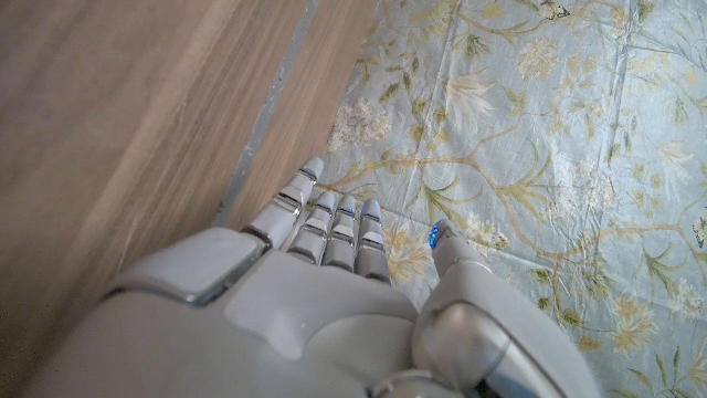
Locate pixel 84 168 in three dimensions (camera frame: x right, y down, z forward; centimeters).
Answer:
(-9.1, -1.2, 8.1)

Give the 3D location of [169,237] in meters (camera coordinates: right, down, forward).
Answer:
(-0.100, 0.015, 0.131)

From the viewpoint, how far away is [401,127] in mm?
471

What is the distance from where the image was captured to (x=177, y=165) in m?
0.120

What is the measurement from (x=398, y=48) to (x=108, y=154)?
0.534m

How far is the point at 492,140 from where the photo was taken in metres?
0.460

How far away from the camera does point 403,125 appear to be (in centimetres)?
47.2

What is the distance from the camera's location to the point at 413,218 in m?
0.450

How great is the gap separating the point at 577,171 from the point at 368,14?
1.609 ft

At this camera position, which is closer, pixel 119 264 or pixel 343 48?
pixel 119 264

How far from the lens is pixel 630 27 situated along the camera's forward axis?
48.6cm

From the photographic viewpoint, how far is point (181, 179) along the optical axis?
0.126 m

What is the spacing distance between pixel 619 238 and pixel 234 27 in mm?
655

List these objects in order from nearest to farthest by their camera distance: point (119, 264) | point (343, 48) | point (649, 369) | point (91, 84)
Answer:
1. point (91, 84)
2. point (119, 264)
3. point (343, 48)
4. point (649, 369)

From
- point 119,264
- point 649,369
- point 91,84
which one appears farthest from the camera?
point 649,369

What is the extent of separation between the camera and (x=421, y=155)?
18.19 inches

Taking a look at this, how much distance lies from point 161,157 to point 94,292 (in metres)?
0.057

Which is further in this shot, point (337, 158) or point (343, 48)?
point (337, 158)

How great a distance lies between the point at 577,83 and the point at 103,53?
25.90 inches

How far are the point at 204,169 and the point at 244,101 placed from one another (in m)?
0.050

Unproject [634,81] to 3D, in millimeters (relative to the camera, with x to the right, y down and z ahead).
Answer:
(539, -227, 479)

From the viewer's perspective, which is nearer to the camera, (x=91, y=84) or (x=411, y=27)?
(x=91, y=84)

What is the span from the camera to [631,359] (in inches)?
17.48
